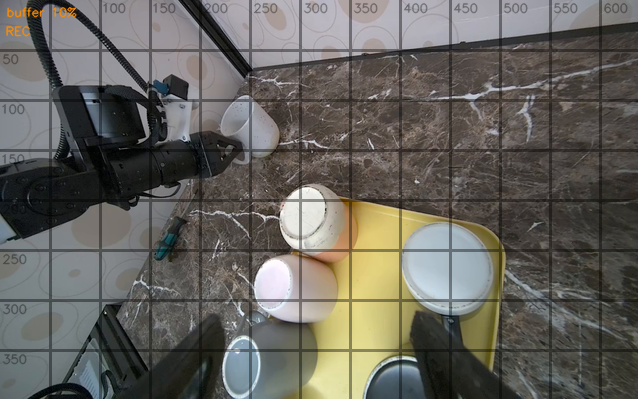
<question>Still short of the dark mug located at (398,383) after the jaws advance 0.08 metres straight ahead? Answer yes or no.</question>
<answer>No.</answer>
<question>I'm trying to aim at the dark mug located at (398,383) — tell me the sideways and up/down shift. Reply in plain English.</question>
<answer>0.066 metres to the right and 0.117 metres down, then it's aligned.</answer>
